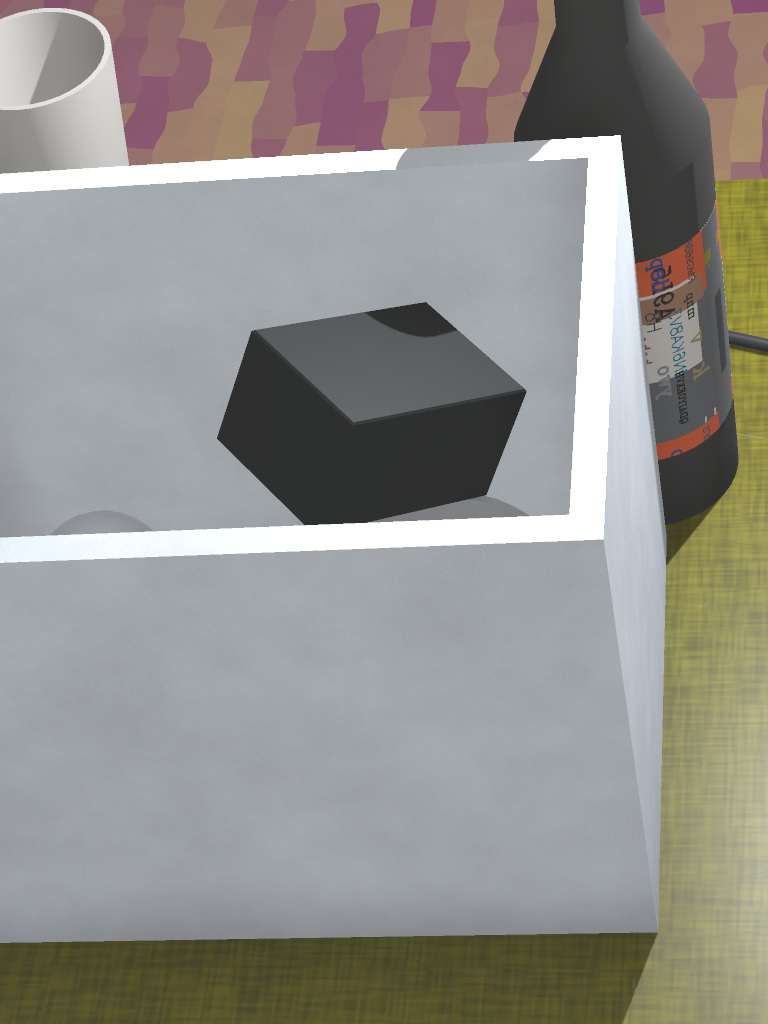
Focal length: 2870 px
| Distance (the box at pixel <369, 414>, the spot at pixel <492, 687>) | 104 millimetres |
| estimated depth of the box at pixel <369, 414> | 996 millimetres |
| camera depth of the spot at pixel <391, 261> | 1091 millimetres |
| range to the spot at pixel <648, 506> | 1115 millimetres |
